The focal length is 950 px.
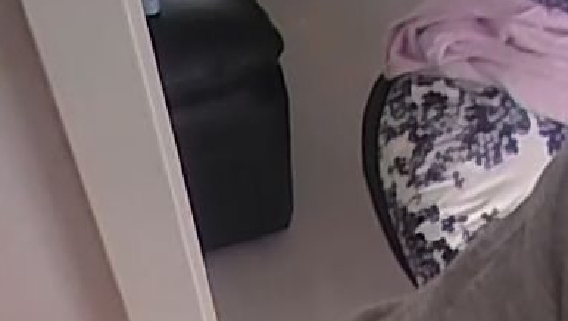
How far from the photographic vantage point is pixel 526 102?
1360 mm

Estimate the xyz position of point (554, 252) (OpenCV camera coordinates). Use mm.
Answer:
(79, 27, 280)

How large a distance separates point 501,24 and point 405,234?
35.3cm

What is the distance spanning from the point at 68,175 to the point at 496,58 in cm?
94.0

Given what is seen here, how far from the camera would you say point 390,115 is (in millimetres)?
1416

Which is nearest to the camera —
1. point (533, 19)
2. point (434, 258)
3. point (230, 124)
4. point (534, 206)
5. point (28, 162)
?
point (534, 206)

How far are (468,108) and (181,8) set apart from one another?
663 mm

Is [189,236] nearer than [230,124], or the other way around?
[189,236]

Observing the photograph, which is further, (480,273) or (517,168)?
(517,168)

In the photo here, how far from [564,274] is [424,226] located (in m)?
1.016

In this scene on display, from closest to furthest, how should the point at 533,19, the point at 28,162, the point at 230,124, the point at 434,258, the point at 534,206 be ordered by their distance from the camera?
the point at 534,206 → the point at 28,162 → the point at 434,258 → the point at 533,19 → the point at 230,124

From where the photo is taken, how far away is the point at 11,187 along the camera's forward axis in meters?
0.549

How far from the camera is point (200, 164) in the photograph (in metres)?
1.822

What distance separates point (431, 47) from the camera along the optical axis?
4.630 ft

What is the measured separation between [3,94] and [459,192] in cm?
86.5

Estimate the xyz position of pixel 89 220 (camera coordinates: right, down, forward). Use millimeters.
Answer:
(-118, 36, 575)

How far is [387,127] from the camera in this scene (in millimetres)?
1408

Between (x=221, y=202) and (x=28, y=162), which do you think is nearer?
(x=28, y=162)

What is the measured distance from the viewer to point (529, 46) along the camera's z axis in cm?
140.4

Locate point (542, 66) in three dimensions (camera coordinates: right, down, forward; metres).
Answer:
(0.378, -0.137, 1.392)

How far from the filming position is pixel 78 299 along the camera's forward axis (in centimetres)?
60.8

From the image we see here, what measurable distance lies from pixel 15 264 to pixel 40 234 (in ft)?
0.086

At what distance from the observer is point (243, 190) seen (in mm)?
1948
